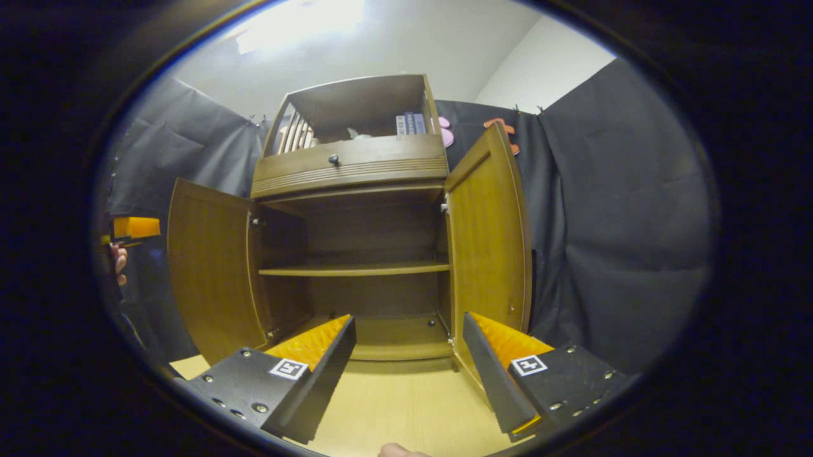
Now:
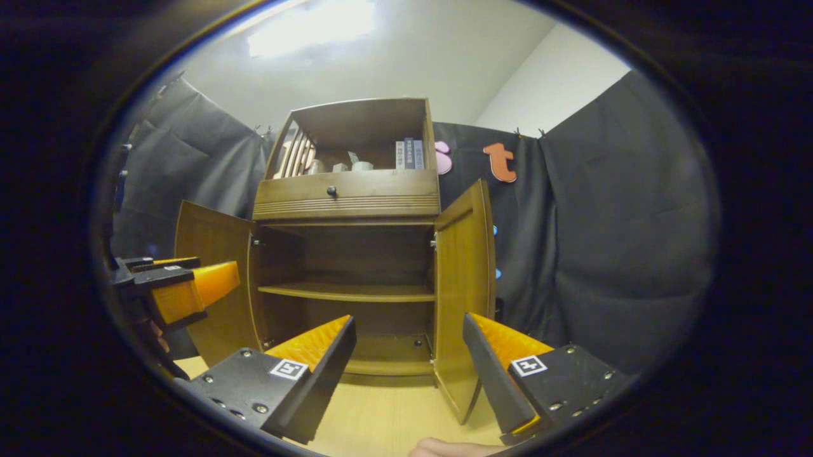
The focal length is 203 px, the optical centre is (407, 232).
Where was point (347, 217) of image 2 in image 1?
[350, 185]
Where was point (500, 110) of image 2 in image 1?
[496, 90]
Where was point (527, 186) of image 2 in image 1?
[530, 159]
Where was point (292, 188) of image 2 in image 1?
[291, 161]
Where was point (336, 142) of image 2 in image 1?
[334, 122]
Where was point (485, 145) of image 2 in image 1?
[485, 120]
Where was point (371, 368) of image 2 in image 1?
[382, 353]
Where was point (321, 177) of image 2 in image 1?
[321, 148]
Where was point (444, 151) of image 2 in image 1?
[445, 126]
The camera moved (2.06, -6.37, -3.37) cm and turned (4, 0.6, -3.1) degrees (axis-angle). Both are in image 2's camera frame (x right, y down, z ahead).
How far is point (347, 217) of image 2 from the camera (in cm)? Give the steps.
Match in image 1: (350, 185)
Lens distortion: too large to triangulate
Depth by eye ≈ 54.0 cm
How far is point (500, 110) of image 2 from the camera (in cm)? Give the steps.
Match in image 1: (496, 90)
Lens distortion: too large to triangulate
Depth by eye ≈ 158.3 cm
